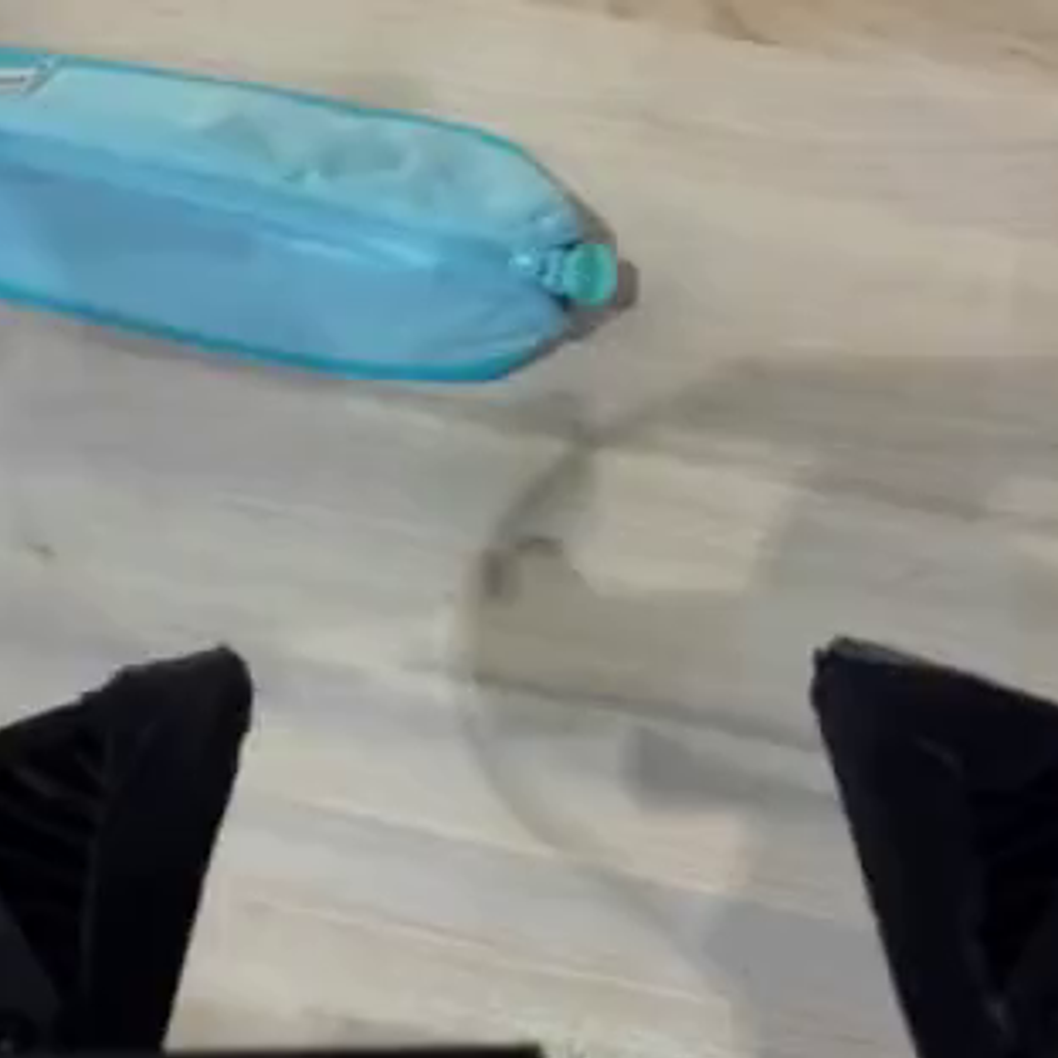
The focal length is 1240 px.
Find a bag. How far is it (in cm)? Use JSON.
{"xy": [262, 222], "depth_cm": 33.4}
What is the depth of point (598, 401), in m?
0.417
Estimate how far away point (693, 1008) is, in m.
0.441
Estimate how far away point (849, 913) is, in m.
0.432
